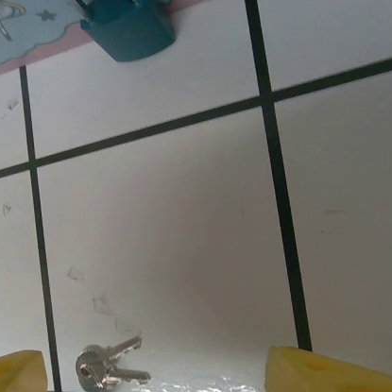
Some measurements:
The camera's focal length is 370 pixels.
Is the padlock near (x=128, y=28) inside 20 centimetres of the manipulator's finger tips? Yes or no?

yes

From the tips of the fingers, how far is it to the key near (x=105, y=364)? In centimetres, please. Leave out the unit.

6.0

